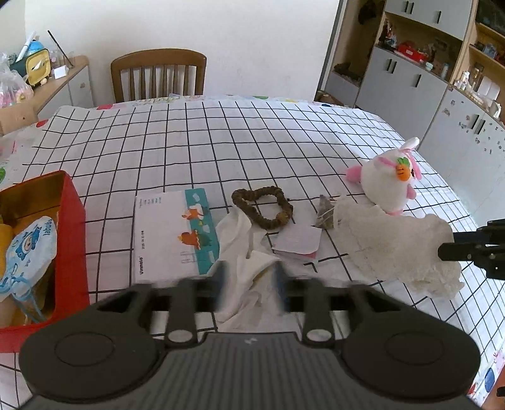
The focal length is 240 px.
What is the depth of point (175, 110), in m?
0.445
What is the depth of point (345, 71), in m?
2.405
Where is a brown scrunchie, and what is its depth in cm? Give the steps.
Pixel: (240, 197)
Edges: (251, 190), (286, 223)
Apparent size = sqrt((286 - 251)**2 + (223 - 190)**2) = 48 px
True size ~ 6.0 cm
Depth = focal length * true size / apparent size = 240 * 6.0 / 48 = 30.0 cm
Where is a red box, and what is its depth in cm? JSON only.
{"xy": [51, 195], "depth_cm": 22.0}
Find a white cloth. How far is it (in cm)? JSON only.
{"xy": [388, 247], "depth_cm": 22.0}
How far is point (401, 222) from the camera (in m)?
0.215
